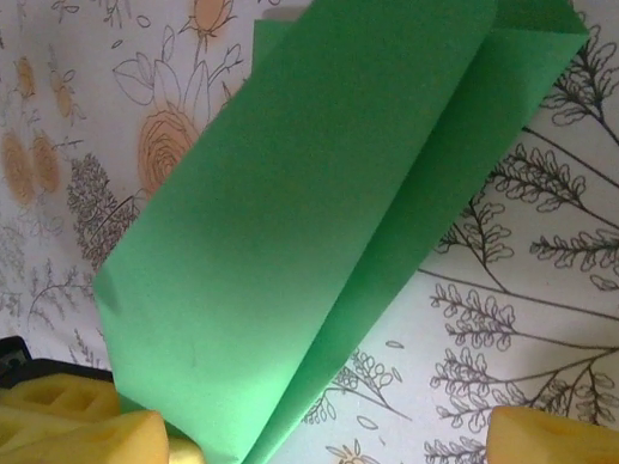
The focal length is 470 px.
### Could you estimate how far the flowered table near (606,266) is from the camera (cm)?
8.0 centimetres or so.

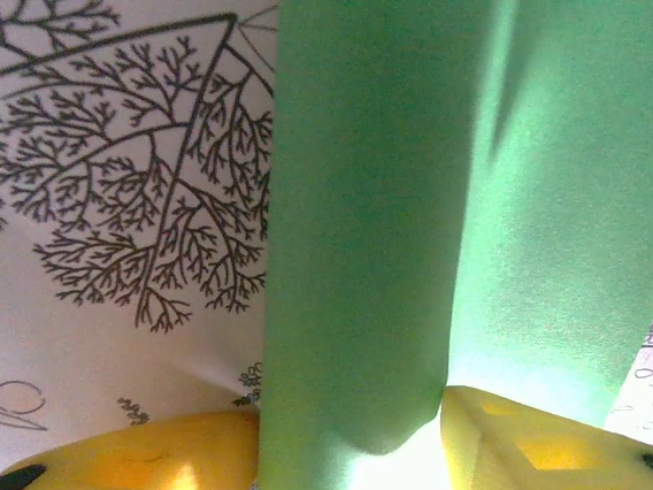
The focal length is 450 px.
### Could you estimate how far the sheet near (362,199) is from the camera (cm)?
6.7 centimetres or so.

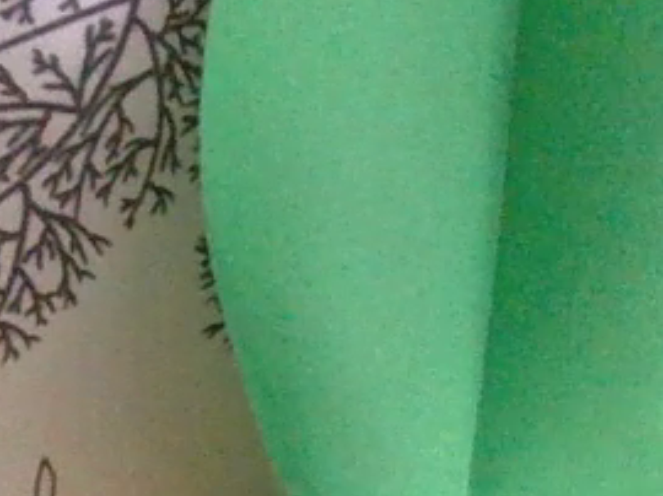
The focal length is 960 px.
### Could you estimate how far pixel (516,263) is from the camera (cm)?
9.4 centimetres or so.

